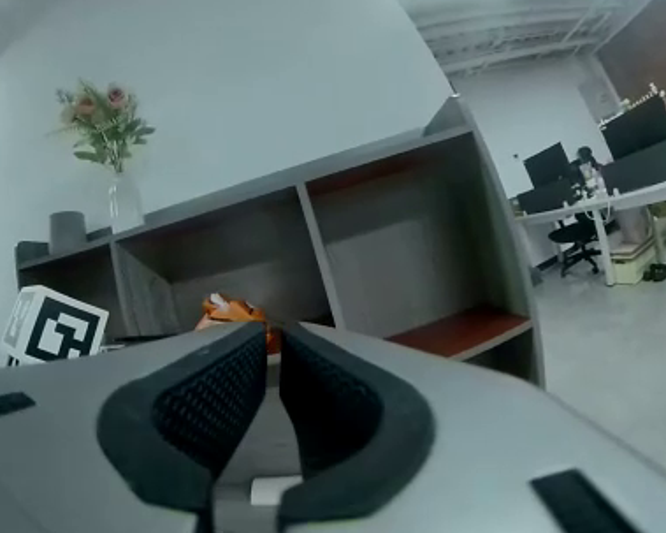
depth of the spot at (x=431, y=220)
A: 0.46 m B: 1.25 m C: 0.76 m
A: 0.46 m
How much deeper does the spot at (x=426, y=284) sit in the image than the crinkly orange-and-white plastic pack near (x=227, y=310)?
A: 0.64 m B: 0.13 m C: 0.06 m D: 0.29 m
B: 0.13 m
The spot at (x=480, y=44) or the spot at (x=443, y=257): which one is nearer the camera?
A: the spot at (x=480, y=44) B: the spot at (x=443, y=257)
B: the spot at (x=443, y=257)
Of the spot at (x=72, y=94) and the spot at (x=213, y=27), which has the smaller depth?
A: the spot at (x=72, y=94) B: the spot at (x=213, y=27)
A: the spot at (x=72, y=94)
How far is the spot at (x=178, y=48) from me, looking through this camera?
A: 0.20 m B: 0.04 m C: 0.42 m D: 0.09 m
C: 0.42 m
Estimate, in the real 3D scene, the distance from the crinkly orange-and-white plastic pack near (x=227, y=310) to the spot at (x=72, y=94).
A: 0.23 m B: 0.47 m C: 0.95 m
B: 0.47 m
